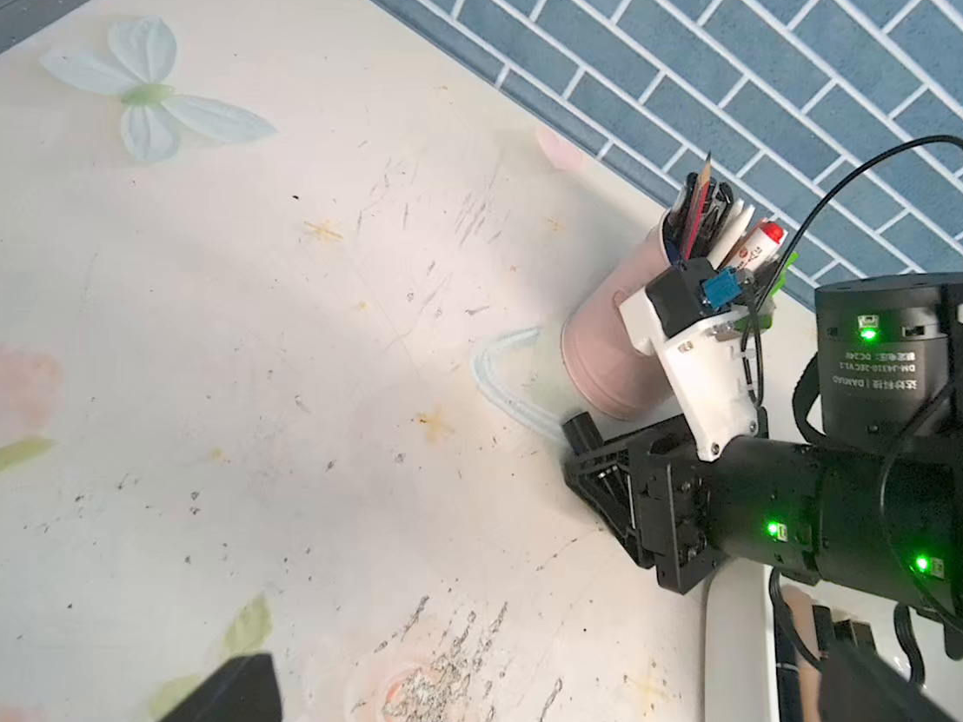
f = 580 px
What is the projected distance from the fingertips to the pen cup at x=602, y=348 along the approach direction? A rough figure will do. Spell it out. Two hundred eighty millimetres
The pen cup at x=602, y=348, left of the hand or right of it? Right
